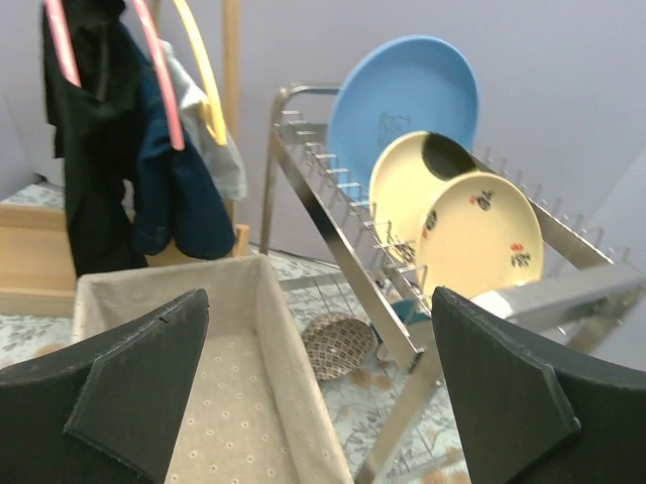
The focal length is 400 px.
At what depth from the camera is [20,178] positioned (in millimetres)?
941

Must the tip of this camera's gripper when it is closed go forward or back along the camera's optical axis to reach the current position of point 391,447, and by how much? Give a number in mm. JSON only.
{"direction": "forward", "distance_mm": 169}

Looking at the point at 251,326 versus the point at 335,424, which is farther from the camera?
the point at 251,326

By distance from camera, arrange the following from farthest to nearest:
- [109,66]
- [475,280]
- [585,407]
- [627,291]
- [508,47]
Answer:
[508,47], [109,66], [475,280], [627,291], [585,407]

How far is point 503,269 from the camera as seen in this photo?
0.39 metres

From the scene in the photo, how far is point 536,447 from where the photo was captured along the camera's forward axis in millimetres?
77

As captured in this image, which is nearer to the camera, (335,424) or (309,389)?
(309,389)

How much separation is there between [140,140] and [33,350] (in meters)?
0.40

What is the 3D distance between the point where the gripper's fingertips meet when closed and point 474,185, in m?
0.27

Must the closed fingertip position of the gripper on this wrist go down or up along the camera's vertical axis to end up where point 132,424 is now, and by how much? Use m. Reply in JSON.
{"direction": "down", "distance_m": 0.022}

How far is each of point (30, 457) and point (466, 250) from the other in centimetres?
36.7

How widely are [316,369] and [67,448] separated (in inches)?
21.78

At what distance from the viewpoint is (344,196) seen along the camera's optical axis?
0.42m

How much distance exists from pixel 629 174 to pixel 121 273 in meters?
0.77

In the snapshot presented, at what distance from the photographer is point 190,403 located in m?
0.58

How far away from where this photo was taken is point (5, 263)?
731mm

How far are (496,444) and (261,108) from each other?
726 millimetres

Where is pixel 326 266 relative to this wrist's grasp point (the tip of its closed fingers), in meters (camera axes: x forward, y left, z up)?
(0.721, -0.008, -0.025)

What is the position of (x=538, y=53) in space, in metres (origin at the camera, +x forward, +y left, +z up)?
(0.576, -0.316, 0.283)

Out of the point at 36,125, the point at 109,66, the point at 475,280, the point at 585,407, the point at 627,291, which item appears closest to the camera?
the point at 585,407

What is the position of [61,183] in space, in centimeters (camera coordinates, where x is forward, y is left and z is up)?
(97.0, 64.8, 15.7)

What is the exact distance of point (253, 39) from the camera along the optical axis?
66.6 cm

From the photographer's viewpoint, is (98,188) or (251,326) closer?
(98,188)

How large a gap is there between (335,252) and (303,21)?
457 mm

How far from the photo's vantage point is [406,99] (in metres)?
0.45

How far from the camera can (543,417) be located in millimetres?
74

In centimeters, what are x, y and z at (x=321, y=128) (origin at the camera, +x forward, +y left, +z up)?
(54.0, 0.3, 16.1)
